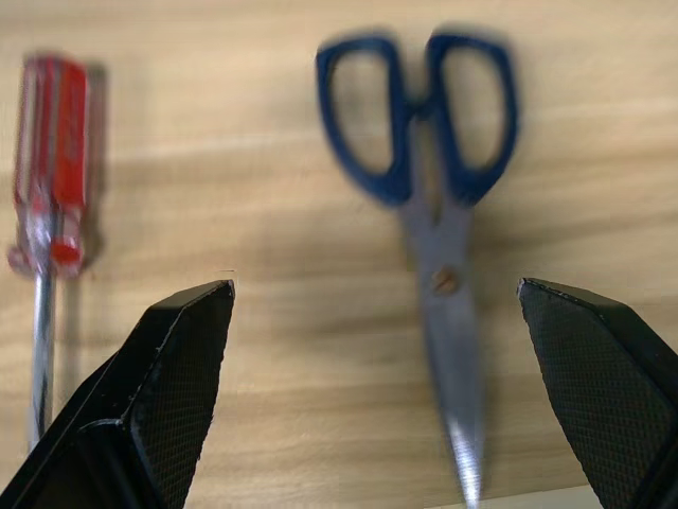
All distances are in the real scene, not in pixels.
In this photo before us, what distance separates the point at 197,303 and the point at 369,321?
80 millimetres

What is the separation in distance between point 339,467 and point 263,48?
170mm

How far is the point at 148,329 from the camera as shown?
0.233ft

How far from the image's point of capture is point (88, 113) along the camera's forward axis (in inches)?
6.82

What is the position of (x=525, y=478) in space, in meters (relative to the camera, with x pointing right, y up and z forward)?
(0.060, -0.071, 0.133)

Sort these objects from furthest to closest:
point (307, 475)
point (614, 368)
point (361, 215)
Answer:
1. point (361, 215)
2. point (307, 475)
3. point (614, 368)

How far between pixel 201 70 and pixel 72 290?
0.104m

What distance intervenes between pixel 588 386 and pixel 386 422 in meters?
0.078

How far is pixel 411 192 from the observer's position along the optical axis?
0.523 feet

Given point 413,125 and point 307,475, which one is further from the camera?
point 413,125

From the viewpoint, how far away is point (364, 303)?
0.152m

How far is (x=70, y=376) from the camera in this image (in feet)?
0.476

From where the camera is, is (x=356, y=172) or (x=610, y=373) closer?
(x=610, y=373)

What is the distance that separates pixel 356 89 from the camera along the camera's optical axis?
0.175 metres

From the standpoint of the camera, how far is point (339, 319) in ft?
0.494

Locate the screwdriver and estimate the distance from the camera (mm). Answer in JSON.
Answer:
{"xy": [58, 159], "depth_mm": 160}

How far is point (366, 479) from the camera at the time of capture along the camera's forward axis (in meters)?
0.137

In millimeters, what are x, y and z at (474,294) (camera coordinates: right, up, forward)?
(49, -13, 152)
